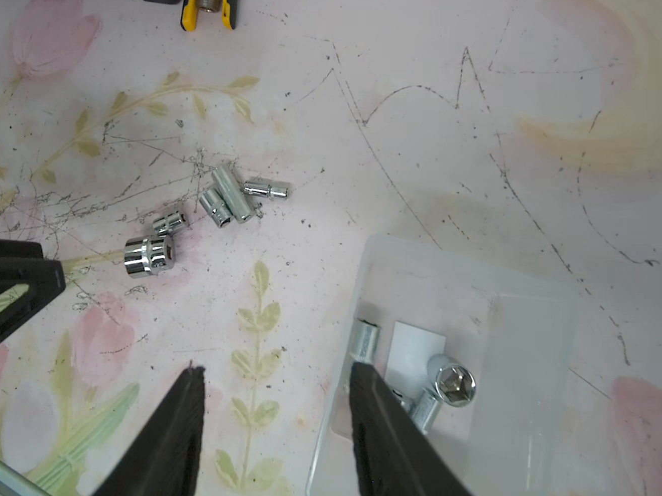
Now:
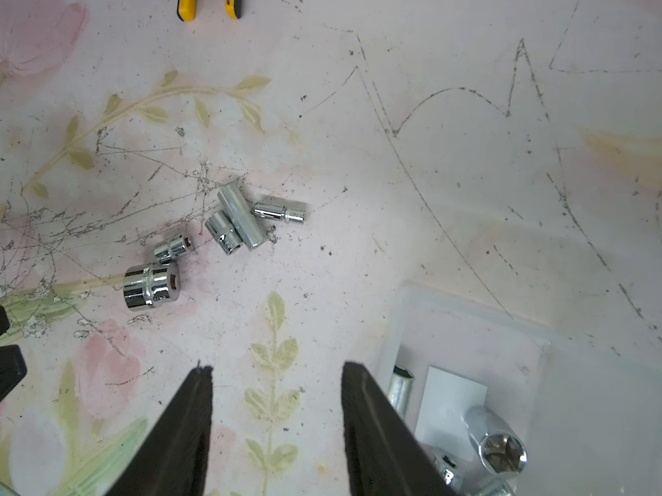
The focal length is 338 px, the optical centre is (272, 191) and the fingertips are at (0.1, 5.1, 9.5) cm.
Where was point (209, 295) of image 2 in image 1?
[201, 266]
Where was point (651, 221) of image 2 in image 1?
[574, 192]
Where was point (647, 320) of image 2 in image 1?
[575, 274]
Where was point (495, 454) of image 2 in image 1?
[452, 392]
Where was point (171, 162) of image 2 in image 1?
[170, 149]
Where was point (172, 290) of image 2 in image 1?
[168, 259]
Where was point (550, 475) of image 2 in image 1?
[495, 406]
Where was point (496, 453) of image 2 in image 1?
[453, 391]
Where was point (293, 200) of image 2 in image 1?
[277, 180]
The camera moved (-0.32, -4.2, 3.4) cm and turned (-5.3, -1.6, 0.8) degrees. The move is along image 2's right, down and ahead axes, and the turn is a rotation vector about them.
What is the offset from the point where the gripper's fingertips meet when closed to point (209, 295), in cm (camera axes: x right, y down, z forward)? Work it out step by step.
Match in image 1: (201, 266)
Lens distortion: small
Without the rotation = (201, 266) rotated by (5.3, 1.6, -0.8) degrees = (213, 234)
Parallax in y = 234 - 295 = -61 px
Pixels from centre = 234 - 191 = 43 px
Depth = (focal length * move down - pixels from centre * move ahead) / parallax = (338 * (-4.2) - 43 * 3.4) / (-61) = (-1419.6 - 146.2) / (-61) = -1565.8 / (-61) = 25.7 cm
Right of the camera ~ -4.8 cm
Down from the camera ~ 7.4 cm
From the fingertips = (right, down, depth) - fingertips = (-4.8, 7.4, 25.7) - (0.1, 5.1, 9.5) = (-4.9, 2.3, 16.2) cm
Would the fingertips close on that exact spot? no
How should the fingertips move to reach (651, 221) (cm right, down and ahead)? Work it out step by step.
Match in image 1: (574, 192)
Lens distortion: small
Without the rotation = (574, 192) rotated by (5.3, 1.6, -0.8) degrees = (593, 156)
Parallax in y = 156 - 221 = -65 px
Pixels from centre = 156 - 191 = -35 px
Depth = (focal length * move down - pixels from centre * move ahead) / parallax = (338 * (-4.2) - (-35) * 3.4) / (-65) = (-1419.6 - (-119)) / (-65) = -1300.6 / (-65) = 20.0 cm
Right of the camera = (x - centre x) * depth / focal length = (651 - 272) * 20.0 / 338 = 22.4 cm
Down from the camera = (y - centre y) * depth / focal length = (221 - 191) * 20.0 / 338 = 1.8 cm
From the fingertips = (right, down, depth) - fingertips = (22.4, 1.8, 20.0) - (0.1, 5.1, 9.5) = (22.3, -3.3, 10.5) cm
Would the fingertips close on that exact spot? no
